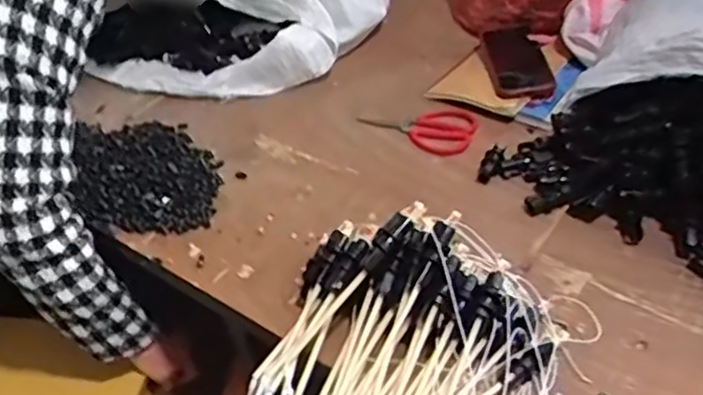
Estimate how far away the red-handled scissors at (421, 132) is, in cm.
92.8
